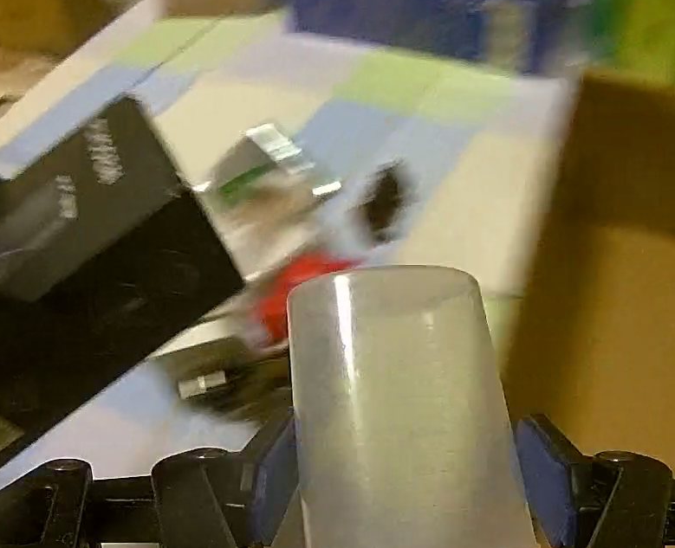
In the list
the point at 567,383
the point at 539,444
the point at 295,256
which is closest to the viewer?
the point at 539,444

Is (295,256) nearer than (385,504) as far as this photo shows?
No

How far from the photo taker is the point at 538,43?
560mm

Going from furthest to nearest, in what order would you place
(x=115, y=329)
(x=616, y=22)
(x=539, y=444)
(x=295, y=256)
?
(x=616, y=22) → (x=295, y=256) → (x=115, y=329) → (x=539, y=444)

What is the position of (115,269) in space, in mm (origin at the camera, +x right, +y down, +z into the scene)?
(-61, -1, 171)

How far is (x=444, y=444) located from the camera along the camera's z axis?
124 mm

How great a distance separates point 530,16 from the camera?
542mm

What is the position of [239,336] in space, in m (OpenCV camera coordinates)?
(-0.057, 0.036, 0.376)

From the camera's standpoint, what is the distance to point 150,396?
1.312 ft

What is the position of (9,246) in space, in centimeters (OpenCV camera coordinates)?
(-10.4, -0.9, 18.6)

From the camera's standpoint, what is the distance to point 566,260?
1.422 ft

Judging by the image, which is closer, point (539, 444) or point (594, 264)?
point (539, 444)

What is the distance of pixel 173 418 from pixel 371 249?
0.184m

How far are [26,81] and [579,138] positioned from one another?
1.226 metres

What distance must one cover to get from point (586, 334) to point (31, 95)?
2.081 feet

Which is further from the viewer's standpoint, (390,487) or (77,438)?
(77,438)

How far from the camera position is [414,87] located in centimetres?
59.7

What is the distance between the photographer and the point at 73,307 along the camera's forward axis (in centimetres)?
16.9

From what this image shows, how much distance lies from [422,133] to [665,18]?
0.251m

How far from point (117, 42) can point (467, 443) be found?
74.0 centimetres

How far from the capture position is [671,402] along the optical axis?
0.355 metres

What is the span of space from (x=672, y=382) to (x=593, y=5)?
379 mm

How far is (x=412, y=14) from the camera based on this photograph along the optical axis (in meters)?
0.599
